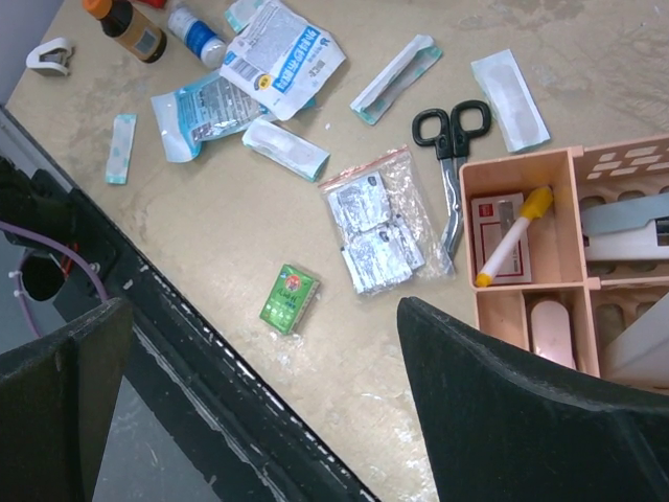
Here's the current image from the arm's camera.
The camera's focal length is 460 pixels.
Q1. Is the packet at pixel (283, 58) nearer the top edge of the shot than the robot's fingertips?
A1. yes

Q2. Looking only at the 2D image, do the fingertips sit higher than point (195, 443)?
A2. yes

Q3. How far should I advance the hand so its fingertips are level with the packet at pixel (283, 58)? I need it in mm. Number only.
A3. 352

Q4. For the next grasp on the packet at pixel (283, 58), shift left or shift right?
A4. right

